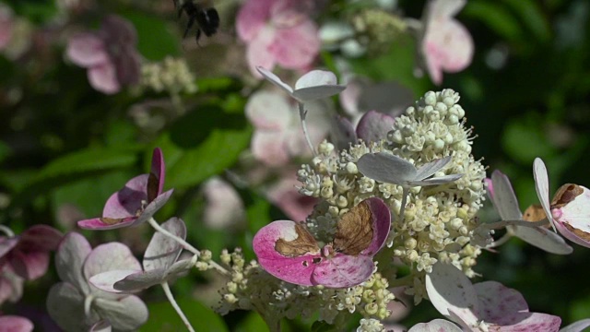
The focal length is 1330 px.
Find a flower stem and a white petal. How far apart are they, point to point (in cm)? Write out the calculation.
Flower stem: pixel (185, 245), depth ≈ 33.7 cm
White petal: pixel (543, 187), depth ≈ 32.2 cm
Difference across the image ≈ 8.9 cm
Depth difference = 33.7 - 32.2 = 1.5 cm
Total distance = √(difference across the image² + depth difference²) = √(8.9² + 1.5²) = 9.0 cm
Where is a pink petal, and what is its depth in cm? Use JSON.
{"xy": [279, 261], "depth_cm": 31.8}
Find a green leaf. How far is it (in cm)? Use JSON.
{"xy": [76, 170], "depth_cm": 46.3}
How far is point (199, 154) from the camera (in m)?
0.466
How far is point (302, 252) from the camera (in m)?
0.324
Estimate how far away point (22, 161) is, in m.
0.554
